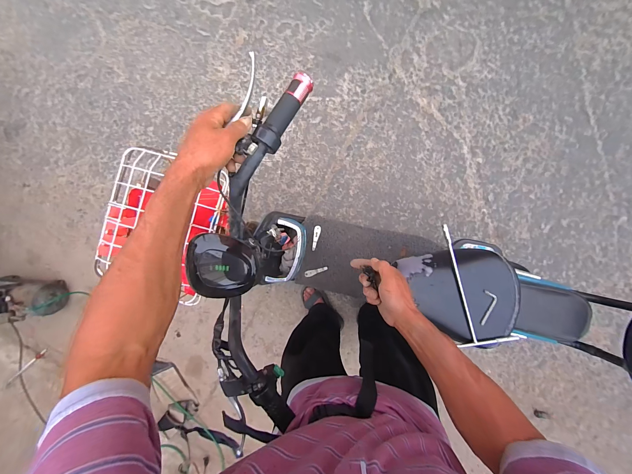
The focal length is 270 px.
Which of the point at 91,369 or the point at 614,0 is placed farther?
the point at 614,0

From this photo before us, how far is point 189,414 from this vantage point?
145.2 centimetres

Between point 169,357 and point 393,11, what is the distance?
2166 mm

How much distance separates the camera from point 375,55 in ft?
4.355

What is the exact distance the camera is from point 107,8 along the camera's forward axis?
1575 millimetres

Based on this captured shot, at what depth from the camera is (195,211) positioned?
2.070 ft

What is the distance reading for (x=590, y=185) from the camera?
3.925ft

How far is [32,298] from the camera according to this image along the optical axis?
4.561 ft

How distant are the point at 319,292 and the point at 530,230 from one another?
1022 mm

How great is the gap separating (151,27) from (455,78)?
1.676 metres

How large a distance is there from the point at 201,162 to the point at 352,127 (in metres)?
1.130

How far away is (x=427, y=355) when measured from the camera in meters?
0.420

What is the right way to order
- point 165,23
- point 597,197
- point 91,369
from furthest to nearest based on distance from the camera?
point 165,23 → point 597,197 → point 91,369

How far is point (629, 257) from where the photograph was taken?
46.70 inches

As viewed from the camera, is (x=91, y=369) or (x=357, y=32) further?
(x=357, y=32)

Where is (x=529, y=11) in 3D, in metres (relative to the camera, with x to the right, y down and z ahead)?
(0.986, -1.044, 1.236)

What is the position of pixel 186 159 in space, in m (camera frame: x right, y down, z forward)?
(-0.167, -0.100, 0.346)

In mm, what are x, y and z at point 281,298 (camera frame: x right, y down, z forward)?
(-183, 325, 1416)

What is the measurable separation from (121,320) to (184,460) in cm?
170.4

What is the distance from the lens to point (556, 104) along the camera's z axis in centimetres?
120.2

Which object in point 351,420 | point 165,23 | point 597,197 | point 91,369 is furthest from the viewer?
point 165,23

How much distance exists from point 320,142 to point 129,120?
113.3 centimetres

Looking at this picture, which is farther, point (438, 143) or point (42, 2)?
point (42, 2)
